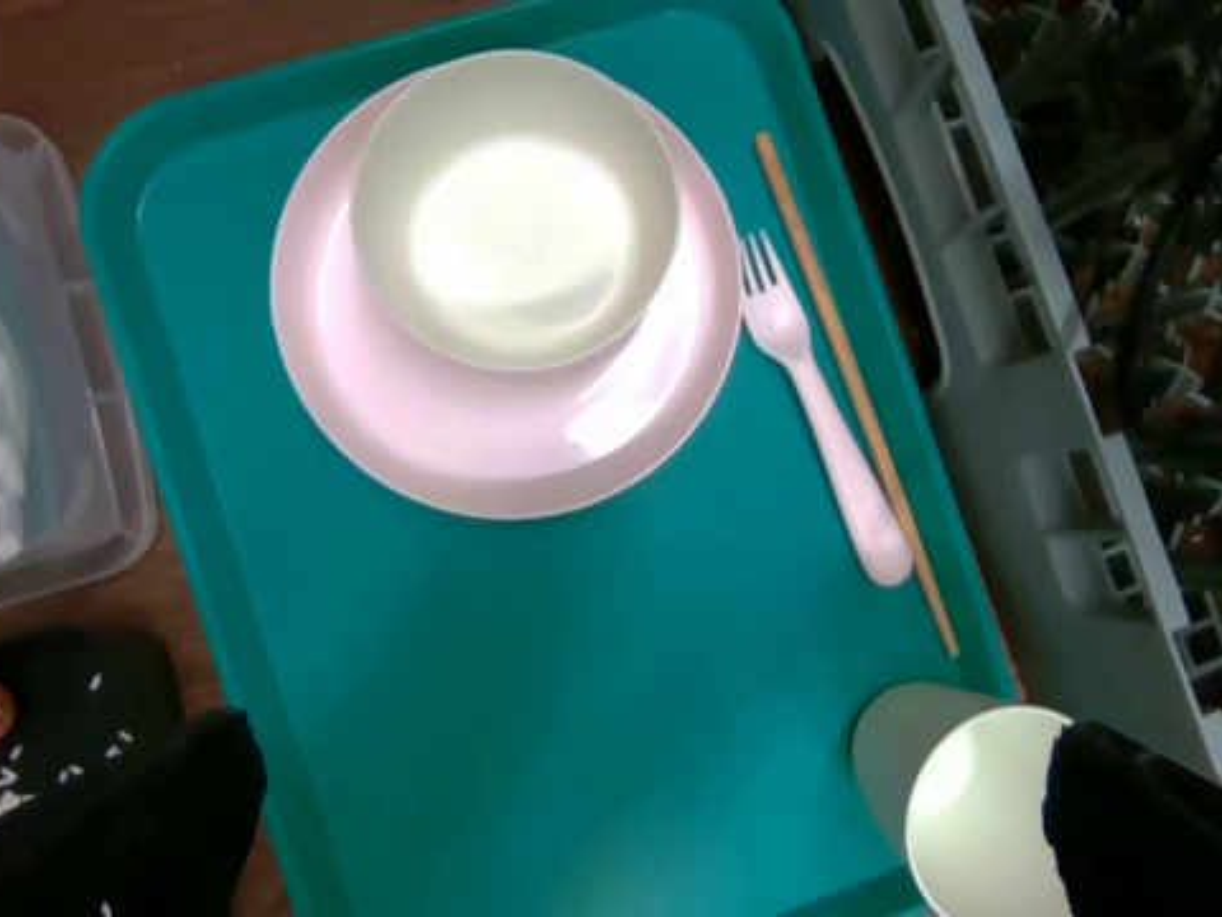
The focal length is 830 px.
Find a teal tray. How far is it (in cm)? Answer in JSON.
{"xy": [477, 689], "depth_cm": 34.0}
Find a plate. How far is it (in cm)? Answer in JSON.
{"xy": [477, 436], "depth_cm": 33.9}
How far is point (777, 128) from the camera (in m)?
0.358
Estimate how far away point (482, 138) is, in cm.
34.2
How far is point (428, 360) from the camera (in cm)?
33.8
